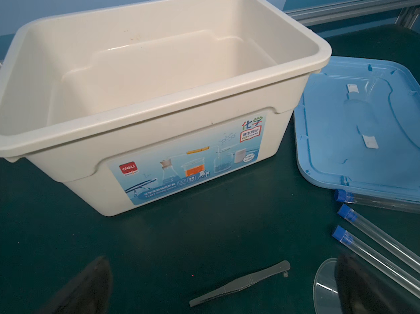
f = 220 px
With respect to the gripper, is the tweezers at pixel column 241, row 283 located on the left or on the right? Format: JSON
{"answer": "right"}
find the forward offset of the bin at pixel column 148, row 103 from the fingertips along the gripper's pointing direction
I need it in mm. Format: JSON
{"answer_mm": 116}
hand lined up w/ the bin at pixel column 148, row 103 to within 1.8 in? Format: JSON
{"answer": false}
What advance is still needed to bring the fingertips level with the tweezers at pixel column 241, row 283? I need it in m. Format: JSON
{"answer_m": 0.093}
